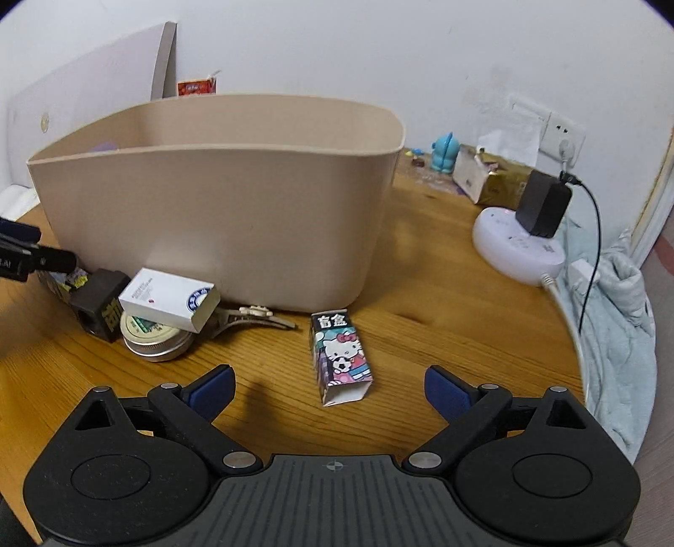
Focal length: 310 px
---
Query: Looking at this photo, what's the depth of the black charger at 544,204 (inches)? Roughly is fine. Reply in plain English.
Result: From the lens, the black charger at 544,204 is about 11 inches away.
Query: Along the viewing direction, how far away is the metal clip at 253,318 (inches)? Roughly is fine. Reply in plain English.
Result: Measured from the camera, the metal clip at 253,318 is 8 inches away.
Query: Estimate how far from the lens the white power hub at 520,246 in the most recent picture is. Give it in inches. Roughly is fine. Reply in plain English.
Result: Relative to the camera, the white power hub at 520,246 in the most recent picture sits at a depth of 11 inches.
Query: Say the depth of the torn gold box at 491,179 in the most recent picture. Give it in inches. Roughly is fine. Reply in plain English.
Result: From where the picture was taken, the torn gold box at 491,179 in the most recent picture is about 15 inches away.
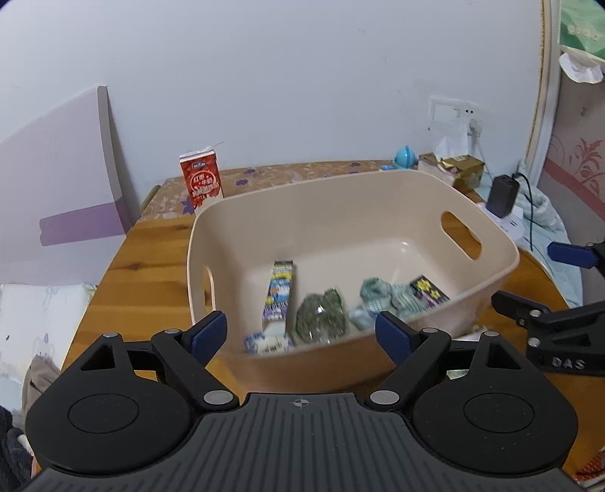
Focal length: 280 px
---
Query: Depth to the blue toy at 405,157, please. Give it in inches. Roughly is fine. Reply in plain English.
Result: From where the picture was taken, the blue toy at 405,157 is about 22 inches away.
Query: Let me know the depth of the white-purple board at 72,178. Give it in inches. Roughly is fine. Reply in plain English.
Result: In this image, the depth of the white-purple board at 72,178 is roughly 21 inches.
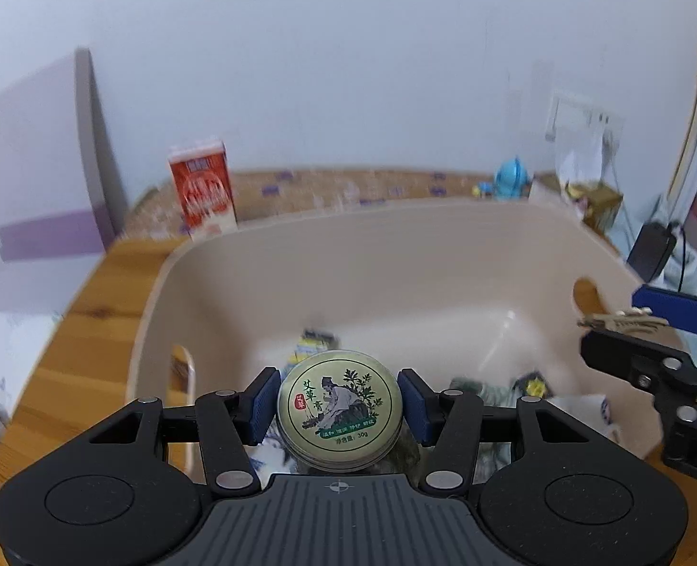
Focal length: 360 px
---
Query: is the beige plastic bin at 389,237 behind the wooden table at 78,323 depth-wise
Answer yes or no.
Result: no
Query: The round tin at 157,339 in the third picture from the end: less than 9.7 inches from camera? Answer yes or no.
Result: yes
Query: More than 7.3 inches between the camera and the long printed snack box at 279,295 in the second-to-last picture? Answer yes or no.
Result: yes
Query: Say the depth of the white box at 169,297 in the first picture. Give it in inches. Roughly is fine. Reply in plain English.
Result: The z-distance from the camera to the white box at 169,297 in the first picture is 7 inches.
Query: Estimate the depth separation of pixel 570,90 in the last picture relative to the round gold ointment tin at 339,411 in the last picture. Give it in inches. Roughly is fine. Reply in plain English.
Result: Subtracting the depth of the round gold ointment tin at 339,411 in the last picture from that of pixel 570,90 in the last picture gives 13 inches.
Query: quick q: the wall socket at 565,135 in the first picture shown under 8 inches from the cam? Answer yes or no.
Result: no
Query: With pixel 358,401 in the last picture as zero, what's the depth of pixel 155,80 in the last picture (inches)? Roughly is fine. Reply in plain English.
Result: Pixel 155,80 in the last picture sits deeper in the scene than pixel 358,401 in the last picture, by 13 inches.
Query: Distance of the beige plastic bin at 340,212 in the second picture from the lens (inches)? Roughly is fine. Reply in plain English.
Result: The distance between the lens and the beige plastic bin at 340,212 in the second picture is 14 inches.
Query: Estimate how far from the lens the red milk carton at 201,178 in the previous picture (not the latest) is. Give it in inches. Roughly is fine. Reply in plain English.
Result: The range from the camera to the red milk carton at 201,178 in the previous picture (not the latest) is 16 inches.
